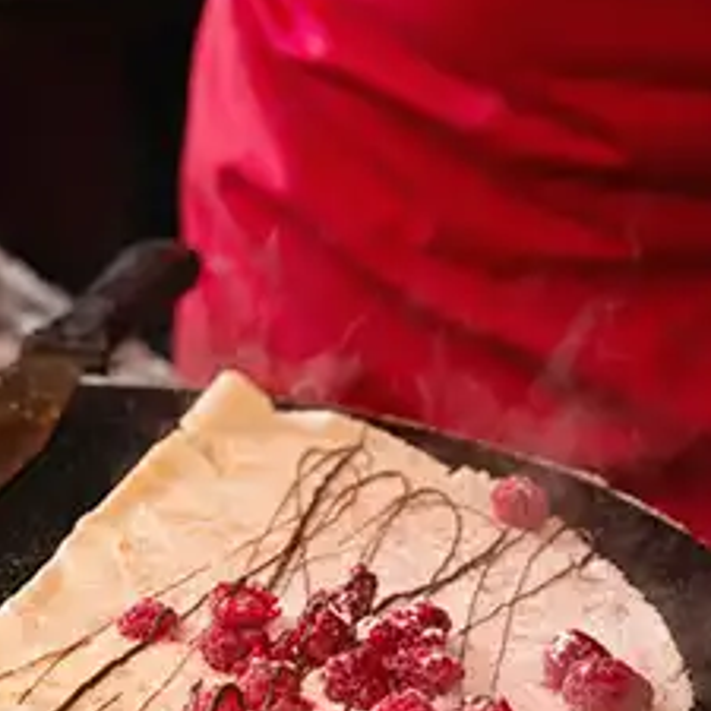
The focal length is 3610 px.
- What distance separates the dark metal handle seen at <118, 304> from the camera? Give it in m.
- 1.33 m.
